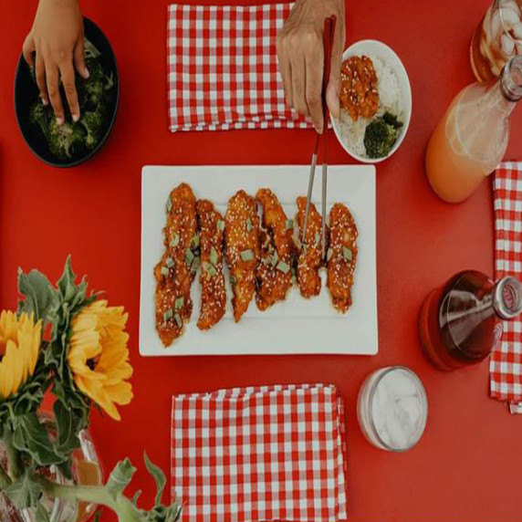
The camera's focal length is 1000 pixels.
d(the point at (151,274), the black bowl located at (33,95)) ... 0.9 feet
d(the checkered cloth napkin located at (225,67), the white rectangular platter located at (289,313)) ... 1.0 feet
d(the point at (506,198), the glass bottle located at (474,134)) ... 0.4 feet
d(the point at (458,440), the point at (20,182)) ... 2.1 feet
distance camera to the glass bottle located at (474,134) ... 3.8 feet
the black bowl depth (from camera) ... 4.0 feet
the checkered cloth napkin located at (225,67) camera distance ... 4.1 feet
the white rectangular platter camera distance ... 4.0 feet
